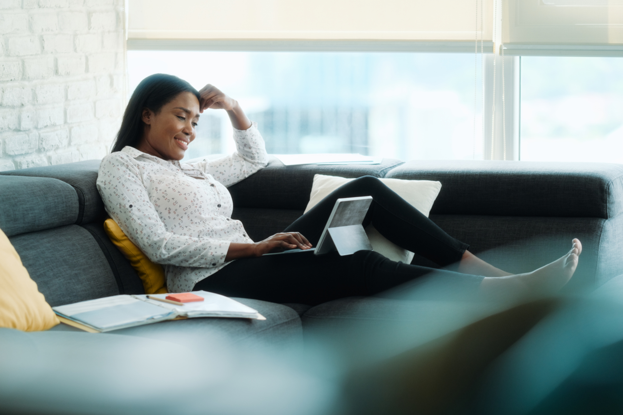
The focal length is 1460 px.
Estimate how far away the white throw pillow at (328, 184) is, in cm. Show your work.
Opposite edges: (318, 174), (427, 216)
True span ≈ 34.3 cm
Span in the image = √((427 - 318)² + (216 - 174)²) = 117 px
Distance = focal length × true span / span in the image = 1460 × 34.3 / 117 = 428.0 cm
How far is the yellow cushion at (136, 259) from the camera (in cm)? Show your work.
Opposite edges: (110, 218), (160, 292)
True span ≈ 25.3 cm
Span in the image = √((160 - 110)² + (292 - 218)²) = 89 px
Distance = focal length × true span / span in the image = 1460 × 25.3 / 89 = 415.0 cm
